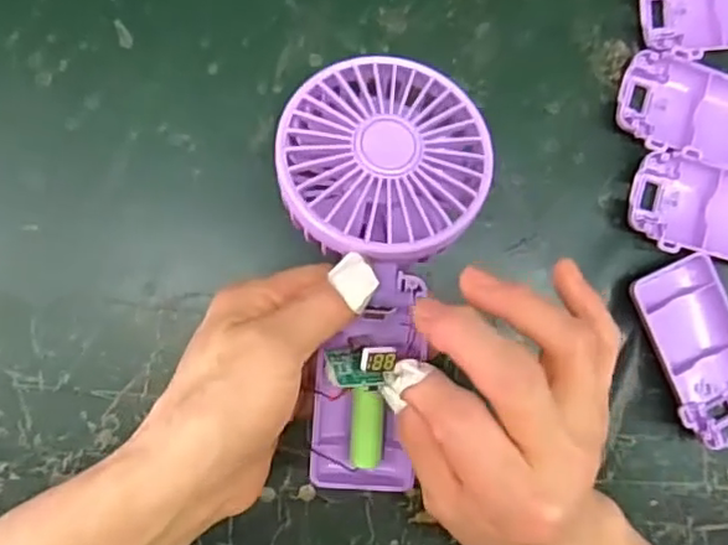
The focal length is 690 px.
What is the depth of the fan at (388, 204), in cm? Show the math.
Endpoints: (383, 55), (383, 491)
True size ≈ 17.3 cm
Size in the image = 491 - 55 = 436 px
Distance = focal length × true size / size in the image = 690 × 17.3 / 436 = 27.4 cm
